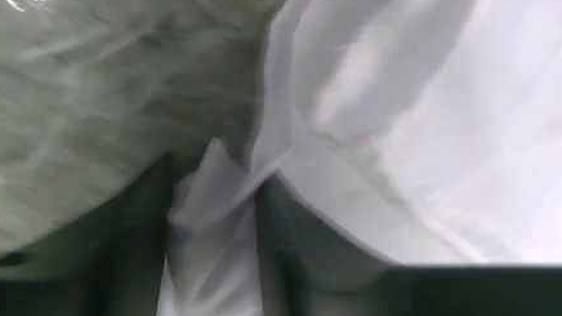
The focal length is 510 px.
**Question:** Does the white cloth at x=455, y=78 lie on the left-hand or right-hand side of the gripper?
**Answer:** right

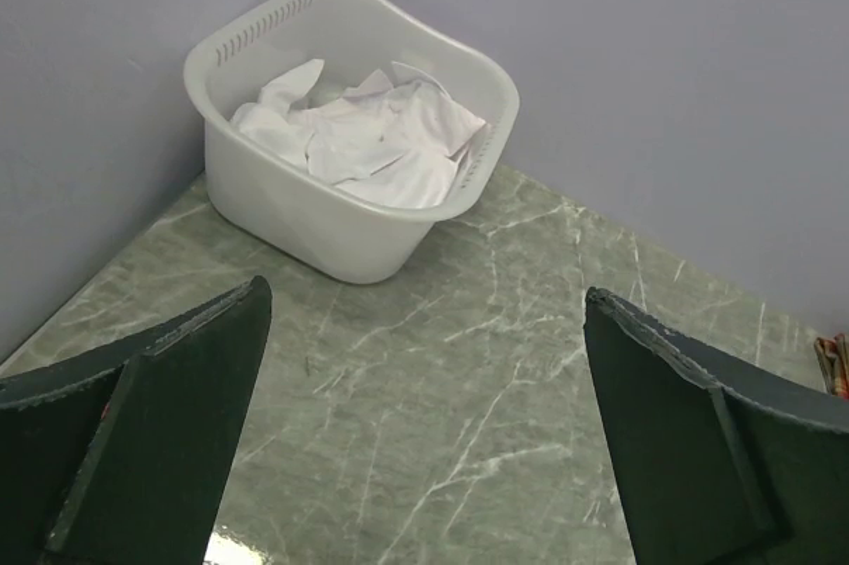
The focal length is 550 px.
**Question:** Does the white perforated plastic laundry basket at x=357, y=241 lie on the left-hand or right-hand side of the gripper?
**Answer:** left

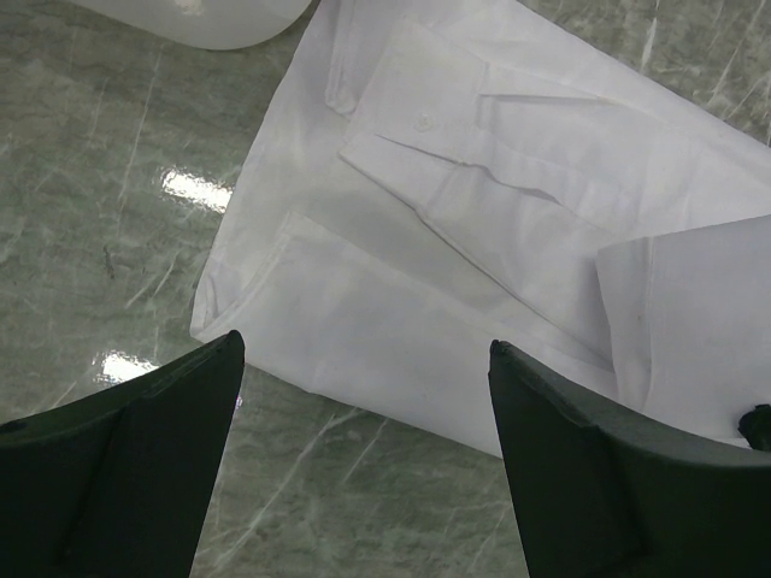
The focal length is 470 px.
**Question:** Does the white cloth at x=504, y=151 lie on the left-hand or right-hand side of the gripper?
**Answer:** right

